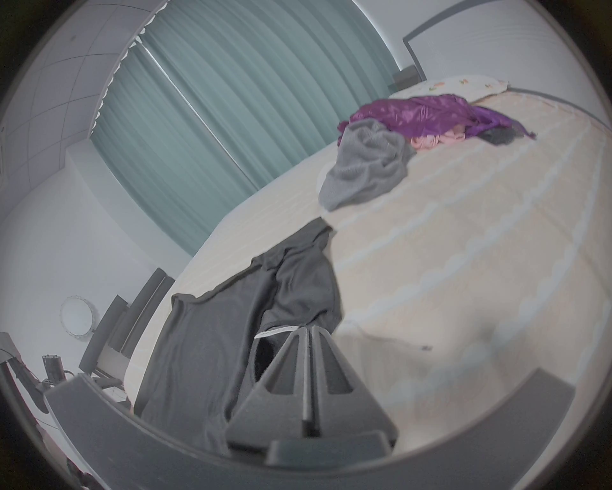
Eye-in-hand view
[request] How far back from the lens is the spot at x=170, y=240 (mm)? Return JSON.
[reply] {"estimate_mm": 2017}
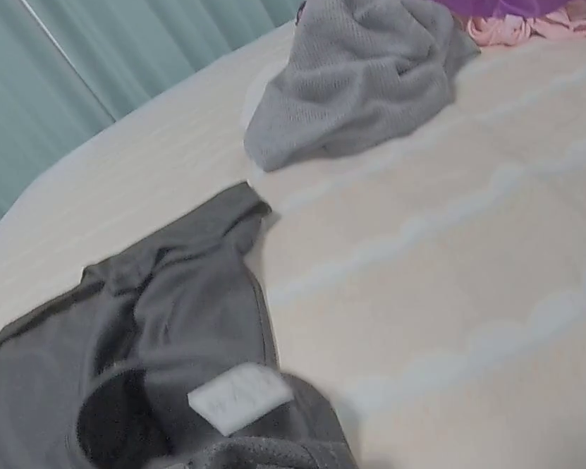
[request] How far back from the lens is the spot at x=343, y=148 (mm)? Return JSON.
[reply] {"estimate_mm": 286}
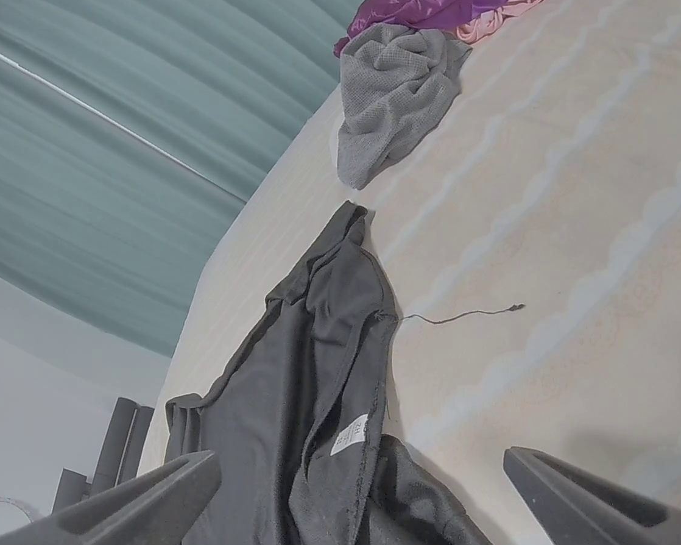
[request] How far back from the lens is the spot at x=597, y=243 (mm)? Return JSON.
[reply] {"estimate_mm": 128}
